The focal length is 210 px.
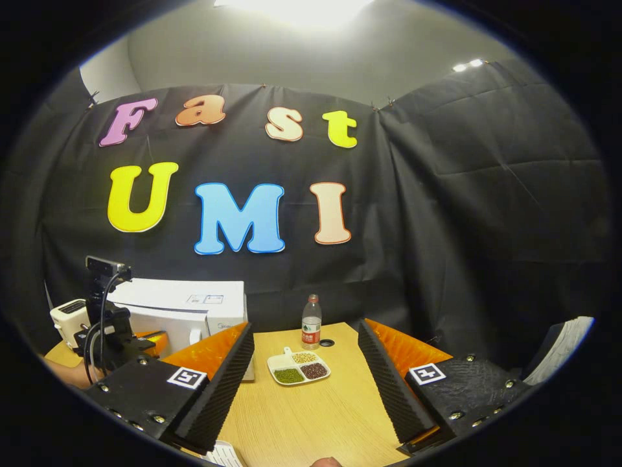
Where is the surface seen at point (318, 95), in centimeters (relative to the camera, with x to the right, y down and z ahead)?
(5.3, -92.0, 97.7)

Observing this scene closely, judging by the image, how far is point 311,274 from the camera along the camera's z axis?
826 mm

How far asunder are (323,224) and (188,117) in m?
0.86

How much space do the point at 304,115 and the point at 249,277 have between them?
92.4 centimetres

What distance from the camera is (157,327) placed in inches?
12.04

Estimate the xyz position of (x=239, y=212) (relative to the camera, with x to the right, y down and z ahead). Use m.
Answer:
(-0.274, -0.093, 0.762)

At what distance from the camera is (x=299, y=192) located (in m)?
0.86

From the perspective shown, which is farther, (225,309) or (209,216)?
(209,216)

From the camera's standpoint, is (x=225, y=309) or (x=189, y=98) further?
(x=189, y=98)

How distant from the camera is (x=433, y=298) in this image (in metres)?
0.75

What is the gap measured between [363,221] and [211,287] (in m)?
0.70

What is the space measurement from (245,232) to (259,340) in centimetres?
45.1

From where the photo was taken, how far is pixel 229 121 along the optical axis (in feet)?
2.57

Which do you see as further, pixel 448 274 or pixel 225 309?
pixel 448 274

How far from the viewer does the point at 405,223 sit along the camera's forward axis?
0.91m

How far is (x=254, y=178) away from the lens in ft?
2.63

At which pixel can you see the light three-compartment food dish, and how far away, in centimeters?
(299, 369), 43.3 centimeters

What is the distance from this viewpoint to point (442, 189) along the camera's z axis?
768mm
